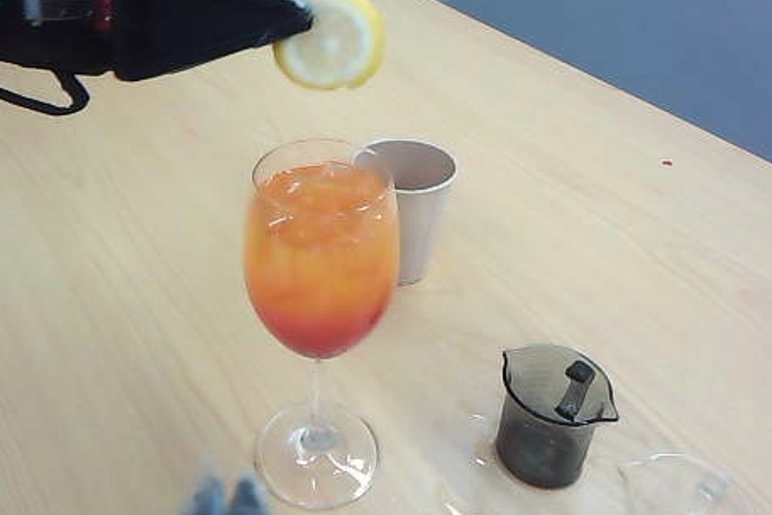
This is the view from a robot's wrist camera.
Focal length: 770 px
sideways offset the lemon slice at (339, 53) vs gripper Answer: 2.0 centimeters to the right
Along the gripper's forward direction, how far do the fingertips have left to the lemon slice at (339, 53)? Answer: 25.3 centimeters
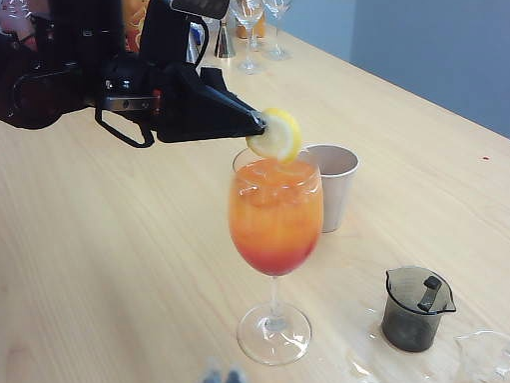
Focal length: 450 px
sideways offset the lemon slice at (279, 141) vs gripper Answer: 1.3 centimeters to the right
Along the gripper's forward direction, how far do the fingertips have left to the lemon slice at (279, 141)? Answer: 26.1 centimeters
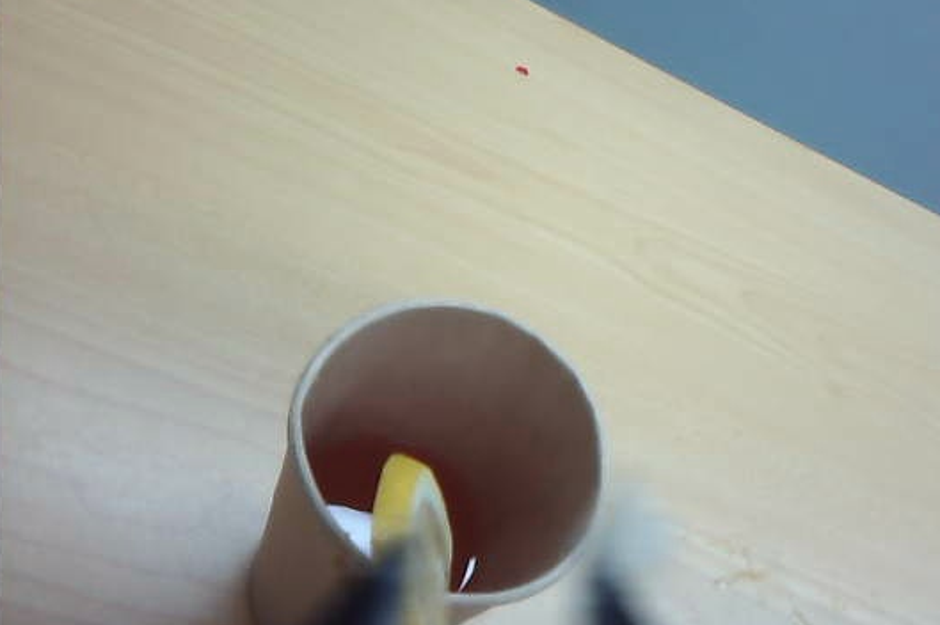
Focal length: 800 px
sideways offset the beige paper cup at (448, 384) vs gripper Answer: 2.6 centimeters to the left
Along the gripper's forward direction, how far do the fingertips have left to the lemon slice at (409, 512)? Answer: 3.7 centimeters
